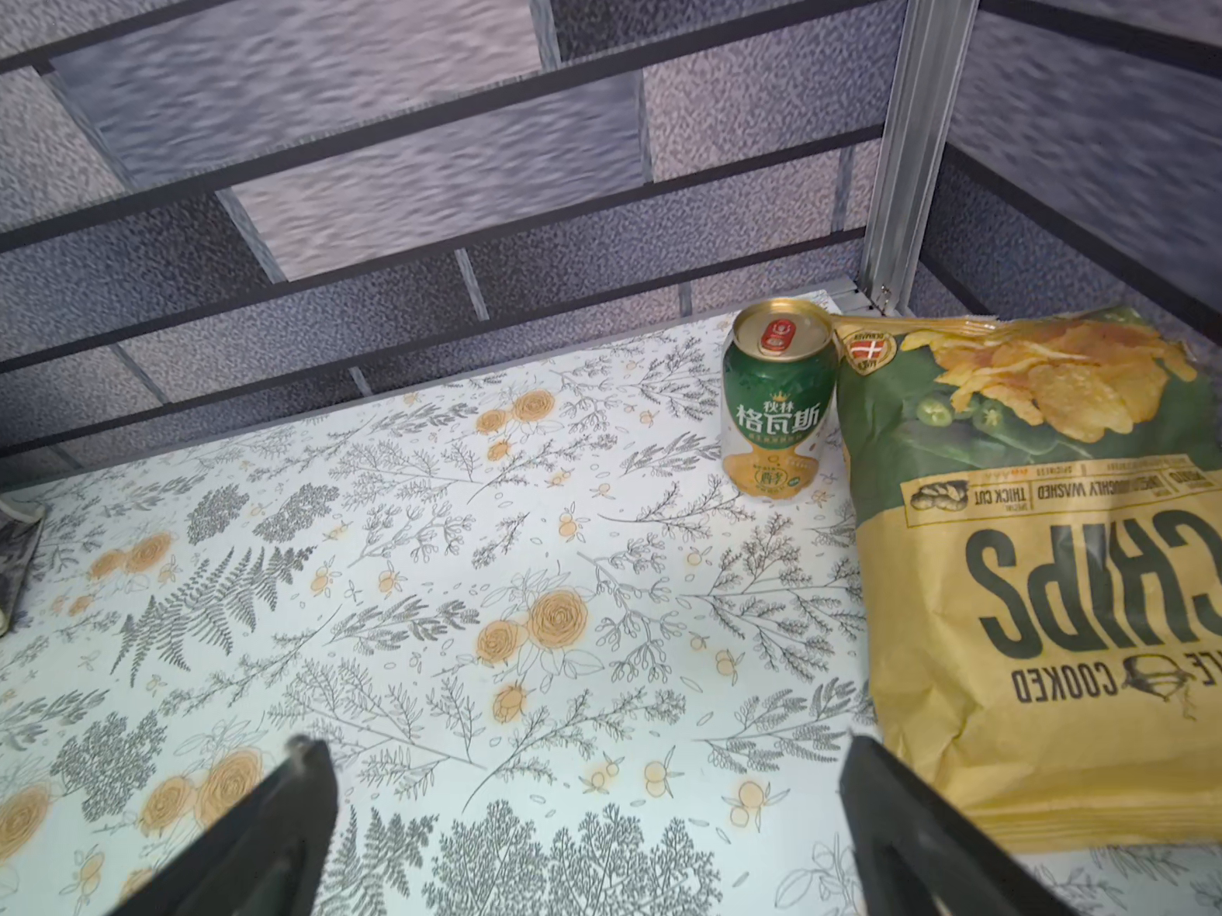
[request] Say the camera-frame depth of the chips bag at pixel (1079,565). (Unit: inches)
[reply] 9.3 in
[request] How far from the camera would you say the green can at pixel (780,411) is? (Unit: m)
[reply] 0.298 m
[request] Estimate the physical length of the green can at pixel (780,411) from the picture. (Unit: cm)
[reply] 11.9 cm
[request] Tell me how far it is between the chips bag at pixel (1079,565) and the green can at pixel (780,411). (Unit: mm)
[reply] 146 mm
